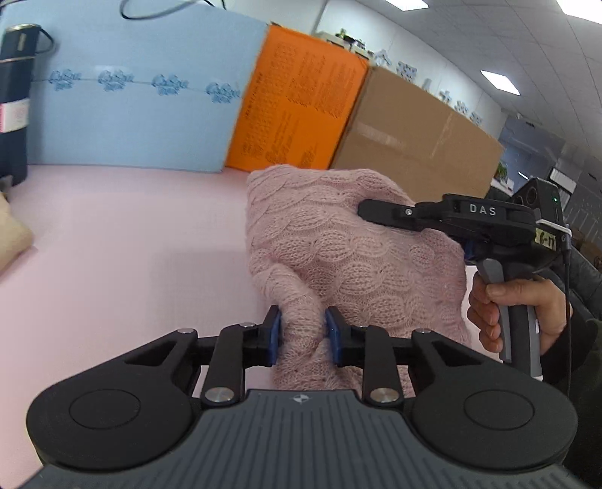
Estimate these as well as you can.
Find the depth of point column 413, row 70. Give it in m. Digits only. 3.435
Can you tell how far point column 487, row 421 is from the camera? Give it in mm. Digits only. 44
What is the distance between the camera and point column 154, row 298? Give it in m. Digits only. 0.185
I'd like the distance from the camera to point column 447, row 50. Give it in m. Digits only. 3.082
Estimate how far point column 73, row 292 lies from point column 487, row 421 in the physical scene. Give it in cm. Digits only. 23.3
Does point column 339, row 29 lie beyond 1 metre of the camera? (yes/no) yes
